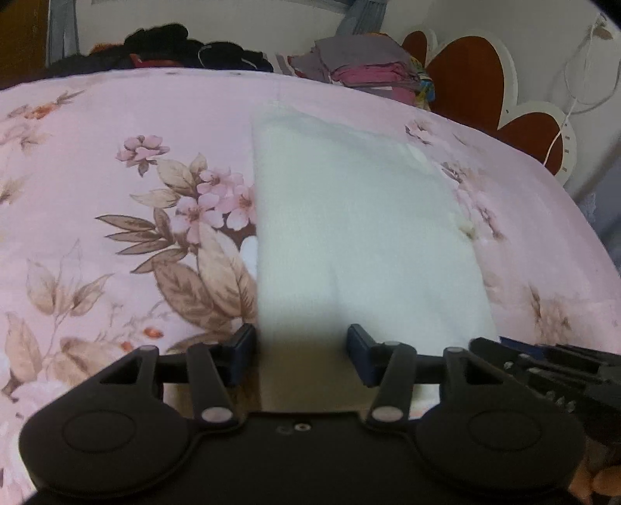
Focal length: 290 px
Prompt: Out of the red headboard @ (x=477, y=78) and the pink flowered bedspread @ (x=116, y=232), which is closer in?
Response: The pink flowered bedspread.

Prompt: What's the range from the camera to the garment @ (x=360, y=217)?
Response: Around 19.5 centimeters.

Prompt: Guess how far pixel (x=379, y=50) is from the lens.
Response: Around 112.9 centimeters.

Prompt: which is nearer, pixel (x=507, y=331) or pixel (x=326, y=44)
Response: Pixel (x=507, y=331).

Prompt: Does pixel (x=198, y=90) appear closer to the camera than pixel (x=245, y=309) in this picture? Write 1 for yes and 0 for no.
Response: 0

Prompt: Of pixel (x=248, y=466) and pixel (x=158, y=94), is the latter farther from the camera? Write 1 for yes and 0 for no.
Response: 1

